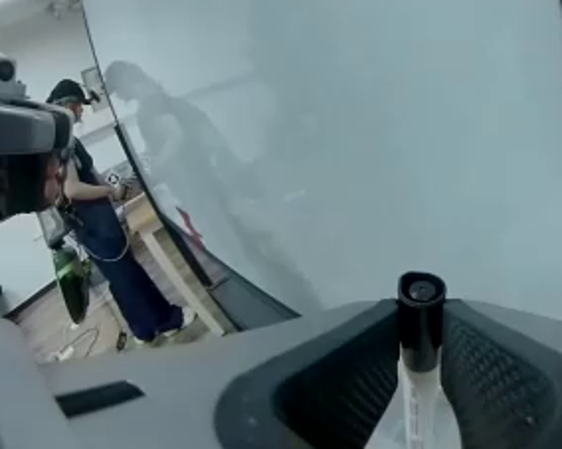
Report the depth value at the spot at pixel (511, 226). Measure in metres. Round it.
0.08 metres
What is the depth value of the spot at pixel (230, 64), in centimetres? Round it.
17 centimetres
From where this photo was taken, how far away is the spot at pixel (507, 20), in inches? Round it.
2 inches
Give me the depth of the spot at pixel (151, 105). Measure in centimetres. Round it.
40 centimetres
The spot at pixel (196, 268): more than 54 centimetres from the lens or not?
yep
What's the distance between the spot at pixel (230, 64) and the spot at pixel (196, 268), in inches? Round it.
44 inches
